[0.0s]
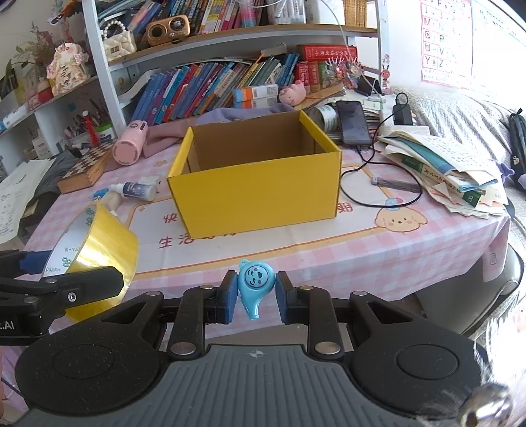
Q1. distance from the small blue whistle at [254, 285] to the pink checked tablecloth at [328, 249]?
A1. Around 24.5cm.

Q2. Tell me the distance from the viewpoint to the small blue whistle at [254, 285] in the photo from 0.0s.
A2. Around 12.6cm.

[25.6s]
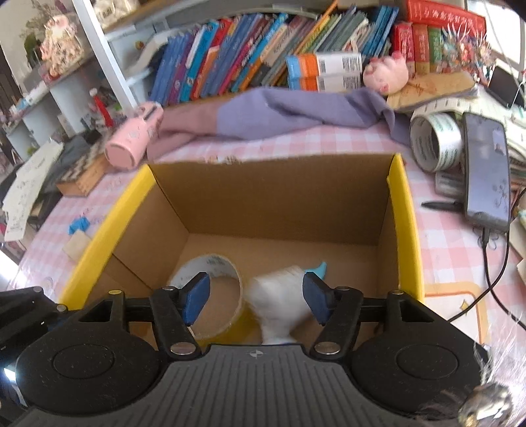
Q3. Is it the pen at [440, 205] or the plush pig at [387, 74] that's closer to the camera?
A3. The pen.

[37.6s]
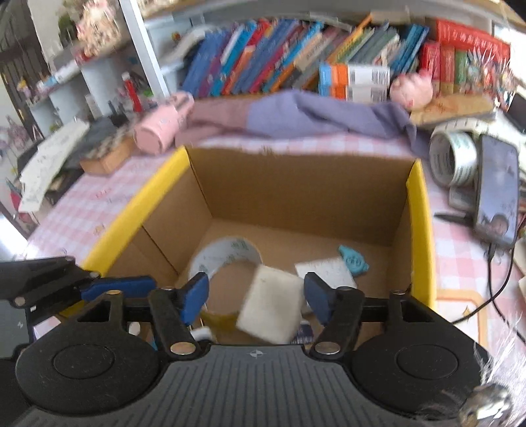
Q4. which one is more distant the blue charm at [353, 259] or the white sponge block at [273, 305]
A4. The blue charm.

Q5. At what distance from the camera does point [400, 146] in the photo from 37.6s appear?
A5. Around 38.2cm.

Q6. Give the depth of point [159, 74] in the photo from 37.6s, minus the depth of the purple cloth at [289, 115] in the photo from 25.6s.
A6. 9.7cm.

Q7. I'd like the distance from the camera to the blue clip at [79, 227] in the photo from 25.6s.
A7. Around 38.0cm.

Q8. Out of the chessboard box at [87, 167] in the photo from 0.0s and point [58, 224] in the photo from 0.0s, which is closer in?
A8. Point [58, 224] in the photo from 0.0s.

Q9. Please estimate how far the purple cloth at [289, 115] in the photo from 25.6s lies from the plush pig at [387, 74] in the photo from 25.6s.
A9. Around 20.8cm.

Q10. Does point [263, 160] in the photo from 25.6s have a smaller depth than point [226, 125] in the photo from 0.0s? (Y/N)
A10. Y.

